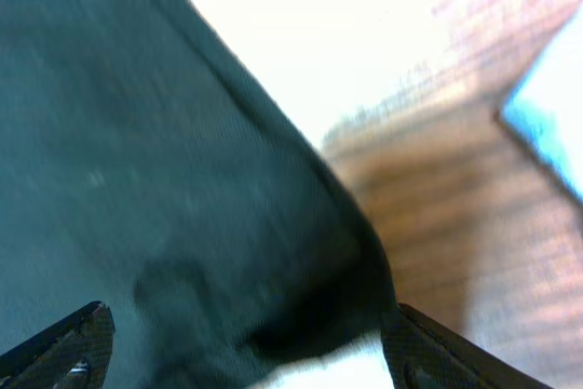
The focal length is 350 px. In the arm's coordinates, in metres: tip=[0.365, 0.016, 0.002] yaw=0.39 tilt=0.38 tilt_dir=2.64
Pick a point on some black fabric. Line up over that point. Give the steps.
Black fabric: at (119, 183)
Where the gripper would land: (257, 301)
Error right in the picture ≈ -0.048 m
Error up in the picture ≈ 0.035 m
Picture right, in the arm's axes = (cos(yaw), sin(yaw)) = (cos(0.39), sin(0.39)) = (0.925, 0.380)
Picture up, in the arm's axes = (-sin(yaw), cos(yaw)) = (-0.380, 0.925)
Move = error right × picture right + error up × picture up = -0.048 × (0.925, 0.380) + 0.035 × (-0.380, 0.925) = (-0.058, 0.014) m
New position = tip + move = (0.365, 0.016) + (-0.058, 0.014) = (0.307, 0.030) m
Distance to move = √((-0.058)² + 0.014²) = 0.060 m
Lined up already (within 0.02 m)? 0.060 ≥ 0.02, so no
